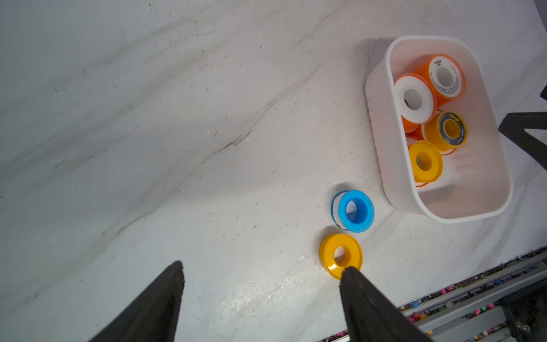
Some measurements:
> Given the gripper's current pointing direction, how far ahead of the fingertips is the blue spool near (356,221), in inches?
About 5.9 in.
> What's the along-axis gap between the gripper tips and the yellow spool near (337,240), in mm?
Approximately 128 mm.
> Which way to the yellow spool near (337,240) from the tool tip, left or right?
Going by the photo, right.
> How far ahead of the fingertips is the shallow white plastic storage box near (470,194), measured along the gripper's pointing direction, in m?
Approx. 0.182 m.
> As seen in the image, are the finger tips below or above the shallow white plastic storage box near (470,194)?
The finger tips appear below the shallow white plastic storage box near (470,194) in the image.
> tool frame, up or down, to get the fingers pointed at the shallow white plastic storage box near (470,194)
It's down.
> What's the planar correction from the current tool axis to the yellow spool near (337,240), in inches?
It's 3.6 in to the right and 4.3 in down.
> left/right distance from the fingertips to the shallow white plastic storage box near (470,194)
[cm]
Estimate: 30.7 cm to the right.
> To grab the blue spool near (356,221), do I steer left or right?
For the blue spool near (356,221), it's right.
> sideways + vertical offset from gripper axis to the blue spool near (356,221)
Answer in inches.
The in-plane displacement from the gripper axis to the blue spool near (356,221) amounts to 4.9 in to the right and 3.9 in down.
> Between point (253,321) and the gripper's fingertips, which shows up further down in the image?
Point (253,321) is further down in the image.
